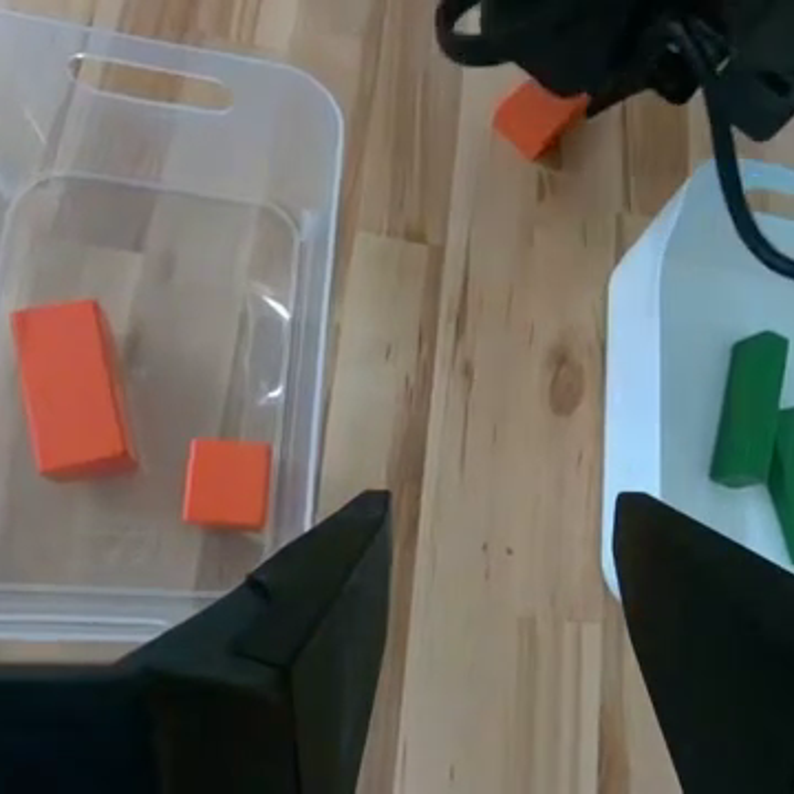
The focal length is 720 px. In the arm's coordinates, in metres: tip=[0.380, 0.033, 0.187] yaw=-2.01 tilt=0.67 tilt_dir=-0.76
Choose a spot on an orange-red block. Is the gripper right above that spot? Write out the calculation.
Orange-red block: pixel (537, 113)
Spot straight below the gripper: (363, 579)
Error right in the image ≈ 0.078 m
Error up in the image ≈ 0.225 m
Image right, in the arm's axes = (cos(yaw), sin(yaw)) = (cos(-2.01), sin(-2.01)) = (-0.425, -0.905)
Image up, in the arm's axes = (-sin(yaw), cos(yaw)) = (0.905, -0.425)
Move = error right × image right + error up × image up = 0.078 × (-0.425, -0.905) + 0.225 × (0.905, -0.425) = (0.170, -0.166) m
Goal = tip + move = (0.380, 0.033) + (0.170, -0.166) = (0.550, -0.133) m
Distance to move = √(0.170² + (-0.166)²) = 0.238 m
Lined up (within 0.02 m)? 0.238 ≥ 0.02, so no
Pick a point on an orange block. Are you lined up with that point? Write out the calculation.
Orange block: pixel (65, 349)
Spot straight below the gripper: (363, 579)
Error right in the image ≈ -0.114 m
Error up in the image ≈ 0.079 m
Image right, in the arm's axes = (cos(yaw), sin(yaw)) = (cos(-2.01), sin(-2.01)) = (-0.425, -0.905)
Image up, in the arm's axes = (-sin(yaw), cos(yaw)) = (0.905, -0.425)
Move = error right × image right + error up × image up = -0.114 × (-0.425, -0.905) + 0.079 × (0.905, -0.425) = (0.120, 0.070) m
Goal = tip + move = (0.380, 0.033) + (0.120, 0.070) = (0.500, 0.103) m
Distance to move = √(0.120² + 0.070²) = 0.139 m
Lined up (within 0.02 m)? 0.139 ≥ 0.02, so no
